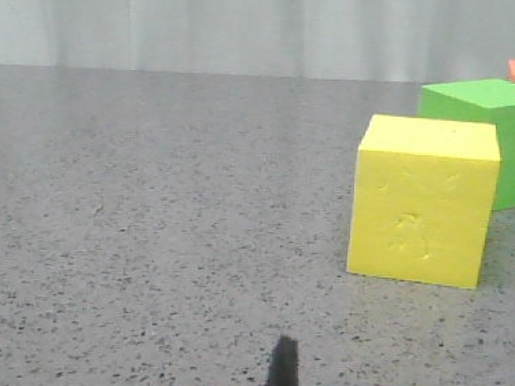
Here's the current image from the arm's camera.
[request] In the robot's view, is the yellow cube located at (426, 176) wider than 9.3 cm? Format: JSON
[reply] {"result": false}
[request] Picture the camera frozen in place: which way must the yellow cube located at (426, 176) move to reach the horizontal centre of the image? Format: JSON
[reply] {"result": "left"}
